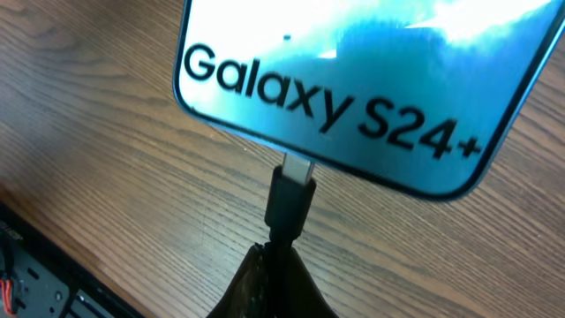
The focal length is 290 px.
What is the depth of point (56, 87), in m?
0.285
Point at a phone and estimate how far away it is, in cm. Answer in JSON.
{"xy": [380, 87], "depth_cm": 5.9}
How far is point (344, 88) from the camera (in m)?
0.061
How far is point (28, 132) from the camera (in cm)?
30.0
